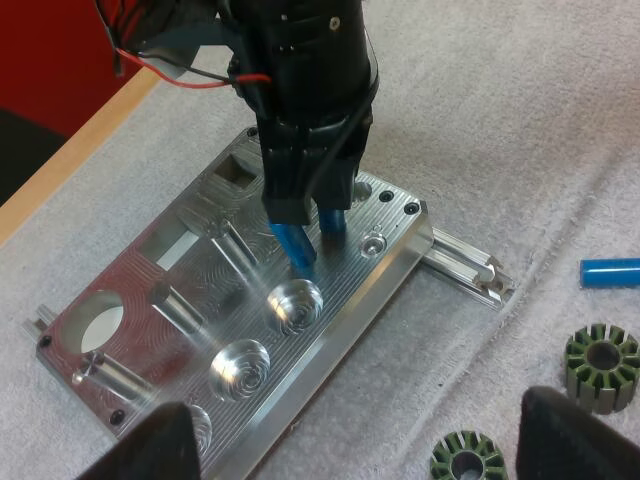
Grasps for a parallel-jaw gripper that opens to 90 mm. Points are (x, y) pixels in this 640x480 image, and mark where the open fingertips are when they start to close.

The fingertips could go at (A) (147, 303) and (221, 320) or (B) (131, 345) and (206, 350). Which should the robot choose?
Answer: A

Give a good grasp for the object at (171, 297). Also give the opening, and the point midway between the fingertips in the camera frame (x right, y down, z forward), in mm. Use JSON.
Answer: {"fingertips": [[159, 336], [203, 293]], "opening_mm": 39, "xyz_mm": [-99, 42, 400]}

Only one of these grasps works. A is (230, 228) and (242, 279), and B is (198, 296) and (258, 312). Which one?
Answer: A

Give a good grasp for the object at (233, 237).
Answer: [[214, 269], [259, 236]]

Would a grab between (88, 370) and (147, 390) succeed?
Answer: Yes

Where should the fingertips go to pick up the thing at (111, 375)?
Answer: [[111, 402], [121, 359]]

